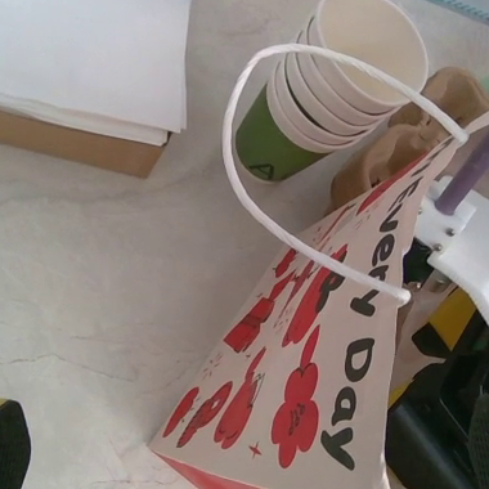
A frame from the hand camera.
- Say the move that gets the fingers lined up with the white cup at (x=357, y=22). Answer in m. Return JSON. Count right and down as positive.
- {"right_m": 0.076, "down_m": -0.051}
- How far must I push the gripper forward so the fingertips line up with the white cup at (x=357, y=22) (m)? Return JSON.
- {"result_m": 0.303}
